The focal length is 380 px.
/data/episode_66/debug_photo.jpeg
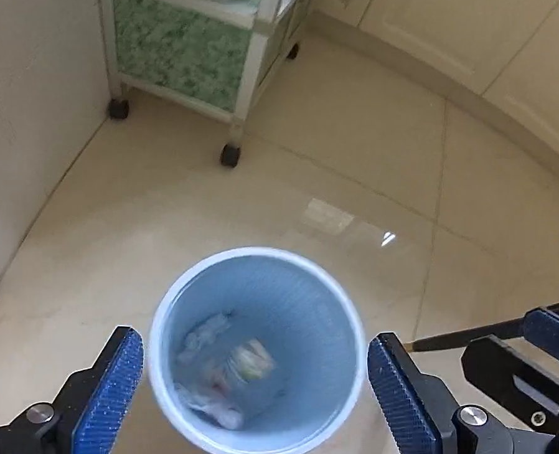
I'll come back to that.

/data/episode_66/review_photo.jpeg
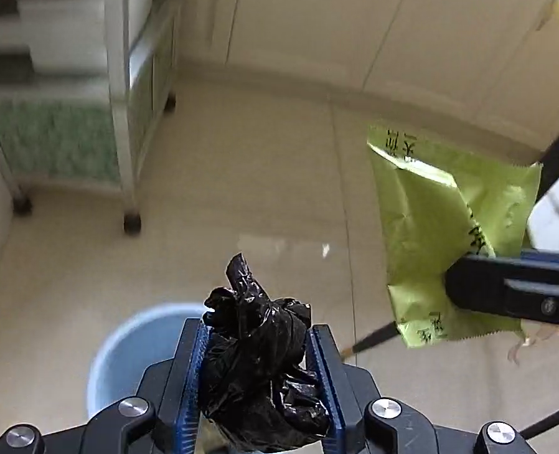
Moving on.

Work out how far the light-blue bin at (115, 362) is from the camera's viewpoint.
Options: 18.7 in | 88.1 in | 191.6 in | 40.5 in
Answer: 18.7 in
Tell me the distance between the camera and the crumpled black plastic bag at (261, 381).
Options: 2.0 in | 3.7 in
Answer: 3.7 in
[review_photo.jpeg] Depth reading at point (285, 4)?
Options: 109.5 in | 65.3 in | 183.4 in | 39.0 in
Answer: 39.0 in
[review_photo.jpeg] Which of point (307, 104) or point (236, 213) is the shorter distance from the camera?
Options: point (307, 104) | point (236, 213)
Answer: point (236, 213)
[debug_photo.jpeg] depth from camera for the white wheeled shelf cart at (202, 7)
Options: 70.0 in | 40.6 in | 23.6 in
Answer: 23.6 in
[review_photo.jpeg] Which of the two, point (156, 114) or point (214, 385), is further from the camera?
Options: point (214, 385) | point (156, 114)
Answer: point (156, 114)
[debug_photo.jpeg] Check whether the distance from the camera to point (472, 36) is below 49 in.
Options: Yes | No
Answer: Yes
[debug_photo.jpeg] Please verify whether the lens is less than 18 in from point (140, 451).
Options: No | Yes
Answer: No
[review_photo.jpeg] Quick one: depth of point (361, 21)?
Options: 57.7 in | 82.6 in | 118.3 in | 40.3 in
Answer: 40.3 in
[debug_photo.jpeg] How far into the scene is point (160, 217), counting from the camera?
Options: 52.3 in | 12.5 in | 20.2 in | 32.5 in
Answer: 32.5 in
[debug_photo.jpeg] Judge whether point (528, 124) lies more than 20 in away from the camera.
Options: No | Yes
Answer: Yes
